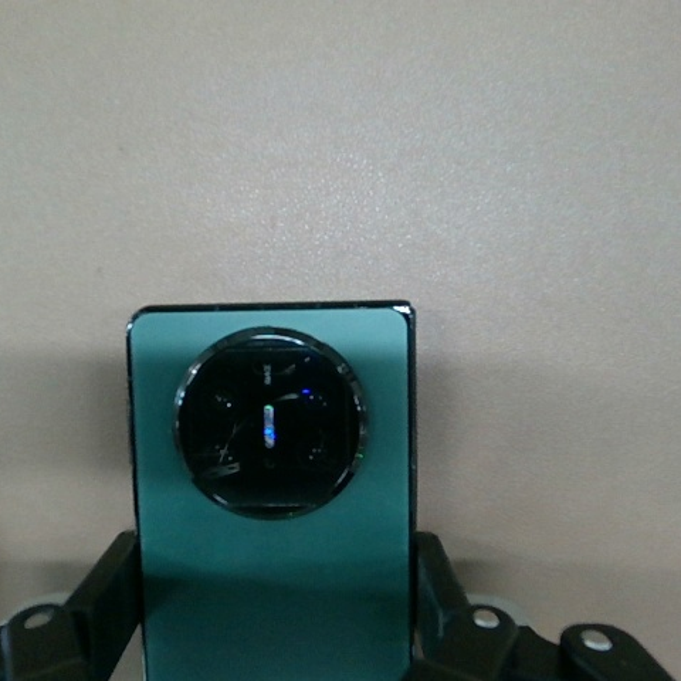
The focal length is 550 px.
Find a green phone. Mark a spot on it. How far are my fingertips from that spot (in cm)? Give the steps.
Where the fingertips would meet: at (277, 554), depth ≈ 16.4 cm
Green phone: at (274, 410), depth ≈ 12.6 cm
Forward = object depth − fingertip depth = 12.6 − 16.4 = -3.8 cm
Right of the fingertips ≈ 0.2 cm
Down from the fingertips ≈ -4.8 cm
Straight-line distance = √(forward² + right² + down²) = √((-3.8)² + 0.2² + (-4.8)²) = 6.1 cm
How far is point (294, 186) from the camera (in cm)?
14.0
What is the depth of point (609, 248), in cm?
14.1
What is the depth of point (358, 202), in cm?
14.1
